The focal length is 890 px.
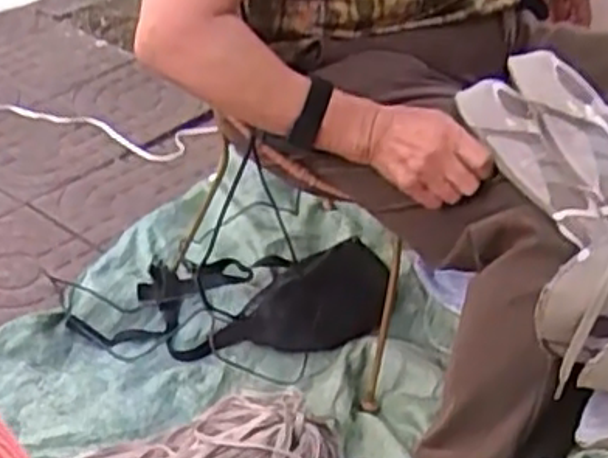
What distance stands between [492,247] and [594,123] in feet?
0.45

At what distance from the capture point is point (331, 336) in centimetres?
119.5

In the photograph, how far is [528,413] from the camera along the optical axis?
77.8cm

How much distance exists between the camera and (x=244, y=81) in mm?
817

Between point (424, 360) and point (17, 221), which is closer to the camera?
point (424, 360)

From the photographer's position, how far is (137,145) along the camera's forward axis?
154.5 cm

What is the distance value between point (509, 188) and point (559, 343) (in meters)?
0.16

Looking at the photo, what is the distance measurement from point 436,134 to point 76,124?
87.6cm

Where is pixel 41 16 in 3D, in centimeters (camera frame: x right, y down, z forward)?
(-52.6, -42.4, 179.4)

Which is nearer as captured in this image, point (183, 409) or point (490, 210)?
point (490, 210)

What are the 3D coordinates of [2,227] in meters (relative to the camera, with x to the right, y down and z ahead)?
(-0.450, -0.003, 1.308)

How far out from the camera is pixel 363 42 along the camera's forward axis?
920 mm

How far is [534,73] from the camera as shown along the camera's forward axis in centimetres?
83.2

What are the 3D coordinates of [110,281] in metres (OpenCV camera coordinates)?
(-0.263, 0.071, 1.202)

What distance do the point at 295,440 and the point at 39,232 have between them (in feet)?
1.85

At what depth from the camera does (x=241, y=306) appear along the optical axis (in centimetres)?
125.3

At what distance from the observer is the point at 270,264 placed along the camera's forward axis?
4.253 ft

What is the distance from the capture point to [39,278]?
1.22 m

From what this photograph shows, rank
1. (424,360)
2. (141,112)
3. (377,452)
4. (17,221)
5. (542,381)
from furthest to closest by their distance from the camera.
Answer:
(141,112), (17,221), (424,360), (377,452), (542,381)

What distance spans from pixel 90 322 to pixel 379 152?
0.52 metres

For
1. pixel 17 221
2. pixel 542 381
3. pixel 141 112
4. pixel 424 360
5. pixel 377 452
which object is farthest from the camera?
pixel 141 112

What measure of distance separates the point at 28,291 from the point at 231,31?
58.5cm

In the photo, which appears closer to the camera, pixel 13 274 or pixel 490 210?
pixel 490 210
